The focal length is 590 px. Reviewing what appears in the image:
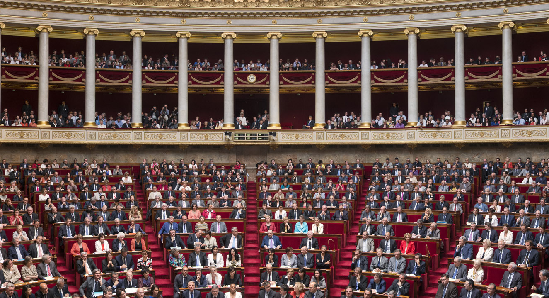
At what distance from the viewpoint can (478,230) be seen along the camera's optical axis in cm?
1546

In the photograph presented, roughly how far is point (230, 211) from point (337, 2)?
13004mm

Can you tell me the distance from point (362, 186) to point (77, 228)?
443 inches

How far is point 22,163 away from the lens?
75.3ft

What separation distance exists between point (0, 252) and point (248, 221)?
7.79 meters

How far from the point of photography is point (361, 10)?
27184mm

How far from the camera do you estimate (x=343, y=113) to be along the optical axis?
3055cm

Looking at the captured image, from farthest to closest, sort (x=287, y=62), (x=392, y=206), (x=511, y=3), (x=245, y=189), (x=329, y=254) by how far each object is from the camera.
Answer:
(x=287, y=62) → (x=511, y=3) → (x=245, y=189) → (x=392, y=206) → (x=329, y=254)

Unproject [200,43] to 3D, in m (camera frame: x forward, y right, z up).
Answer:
(30.84, -3.82, 5.39)

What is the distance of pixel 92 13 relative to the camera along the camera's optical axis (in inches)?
1040

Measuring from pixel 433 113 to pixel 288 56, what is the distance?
783cm

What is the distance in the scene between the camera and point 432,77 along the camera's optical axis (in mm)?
27462

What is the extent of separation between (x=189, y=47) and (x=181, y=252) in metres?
17.8

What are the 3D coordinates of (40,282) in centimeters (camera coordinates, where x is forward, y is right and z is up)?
(1174, -474, -270)

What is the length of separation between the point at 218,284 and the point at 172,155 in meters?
13.4

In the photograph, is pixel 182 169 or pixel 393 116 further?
pixel 393 116

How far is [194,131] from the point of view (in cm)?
2643

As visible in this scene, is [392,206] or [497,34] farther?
[497,34]

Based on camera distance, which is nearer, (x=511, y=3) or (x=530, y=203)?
(x=530, y=203)

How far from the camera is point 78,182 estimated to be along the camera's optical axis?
20669 millimetres

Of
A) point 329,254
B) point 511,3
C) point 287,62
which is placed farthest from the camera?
point 287,62

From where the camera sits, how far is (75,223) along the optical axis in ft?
51.5

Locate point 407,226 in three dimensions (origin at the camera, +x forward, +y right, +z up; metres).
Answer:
(16.56, 3.68, -2.17)
